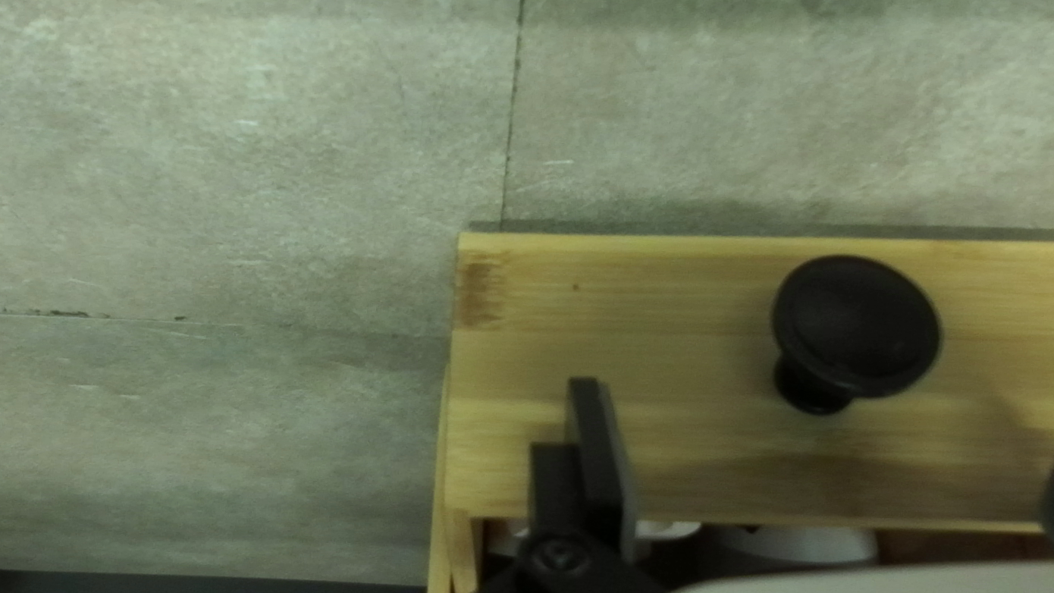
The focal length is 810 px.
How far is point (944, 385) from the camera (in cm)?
17.8
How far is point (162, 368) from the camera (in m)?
0.28
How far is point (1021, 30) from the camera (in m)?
0.15
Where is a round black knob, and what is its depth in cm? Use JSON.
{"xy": [857, 328], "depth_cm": 16.2}
